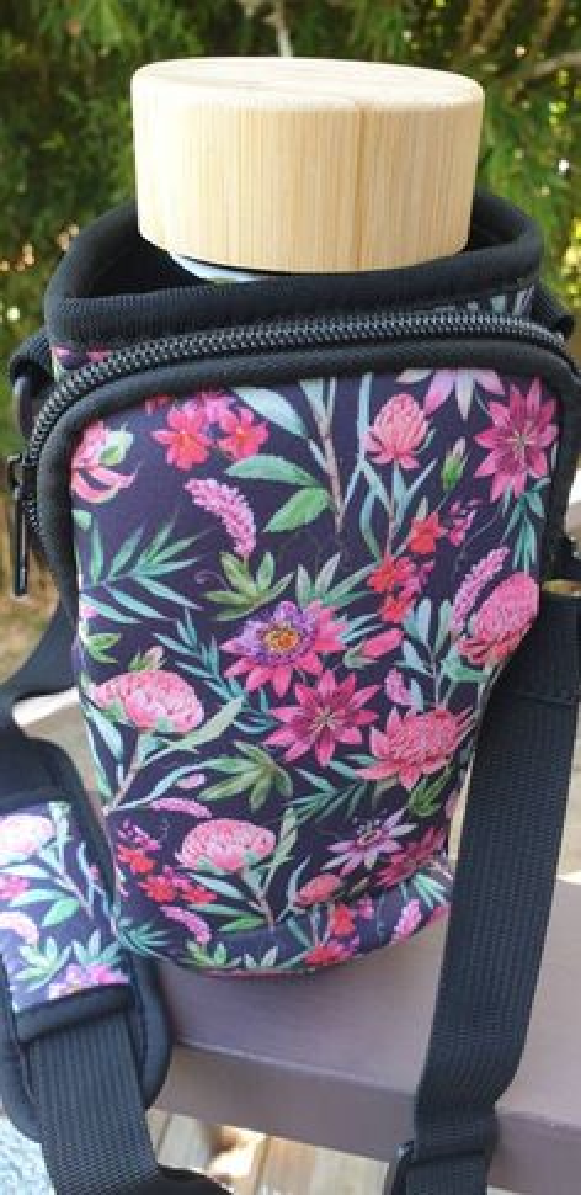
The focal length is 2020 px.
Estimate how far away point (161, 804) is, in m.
0.432
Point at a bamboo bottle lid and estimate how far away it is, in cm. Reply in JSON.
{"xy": [304, 161], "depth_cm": 38.2}
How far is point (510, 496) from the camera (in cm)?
41.9
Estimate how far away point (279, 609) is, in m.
0.406
